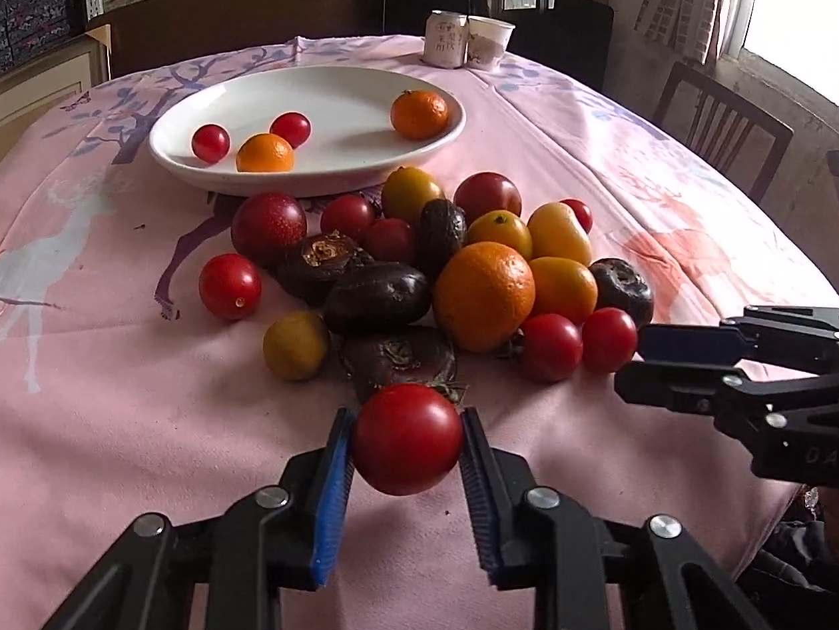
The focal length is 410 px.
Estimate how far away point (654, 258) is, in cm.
24.7
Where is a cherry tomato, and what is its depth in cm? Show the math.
Position in the image: (407, 439)
Opposite edges: (352, 439), (463, 439)
Apparent span = 463 - 352 = 111 px
True span ≈ 3.0 cm
Depth = focal length · true span / apparent span = 410 · 3.0 / 111 = 11.1 cm
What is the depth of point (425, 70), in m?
0.520
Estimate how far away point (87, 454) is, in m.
0.124
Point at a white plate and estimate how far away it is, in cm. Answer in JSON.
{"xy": [252, 179], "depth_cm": 21.0}
